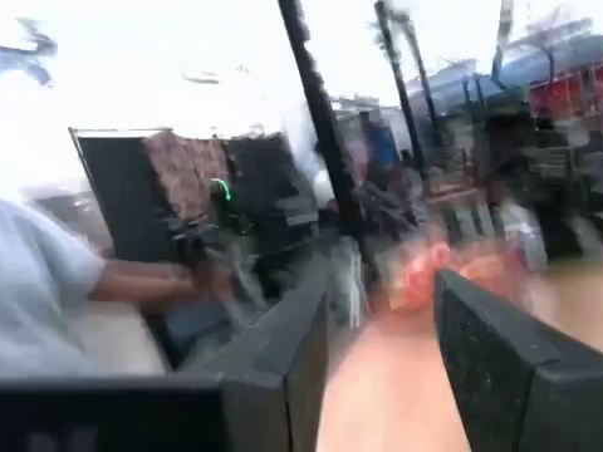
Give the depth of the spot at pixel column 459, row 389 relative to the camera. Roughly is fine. 3 inches.
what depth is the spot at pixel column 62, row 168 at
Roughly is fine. 123 inches.
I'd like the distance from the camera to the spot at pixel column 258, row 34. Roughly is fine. 149 inches.
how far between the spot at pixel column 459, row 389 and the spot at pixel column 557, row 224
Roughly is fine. 28 inches.
